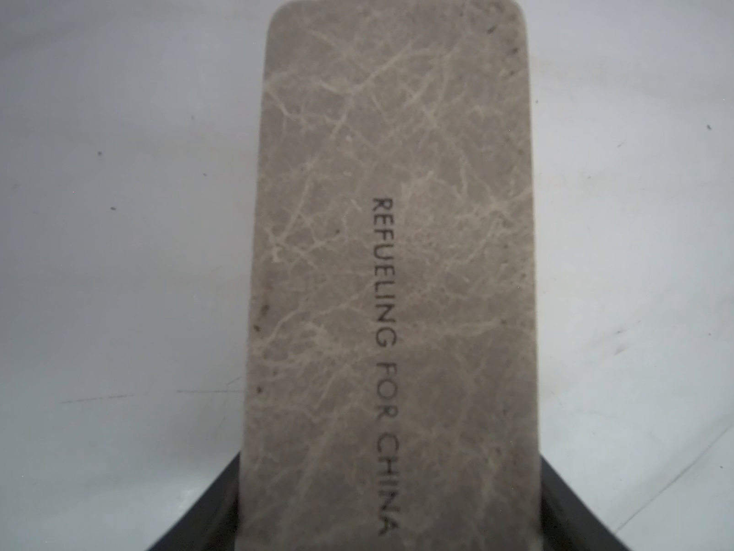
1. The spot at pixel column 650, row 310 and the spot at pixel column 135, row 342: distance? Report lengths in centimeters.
Around 19.5 cm, point to point.
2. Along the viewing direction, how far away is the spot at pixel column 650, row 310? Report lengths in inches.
Around 4.8 in.
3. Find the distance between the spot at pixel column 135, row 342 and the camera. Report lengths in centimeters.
Roughly 10.4 cm.
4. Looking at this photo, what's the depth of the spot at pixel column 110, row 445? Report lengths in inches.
It's about 4.1 in away.
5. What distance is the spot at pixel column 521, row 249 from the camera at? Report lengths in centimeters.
Depth: 6.6 cm.
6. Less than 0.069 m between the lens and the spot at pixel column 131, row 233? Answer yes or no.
no
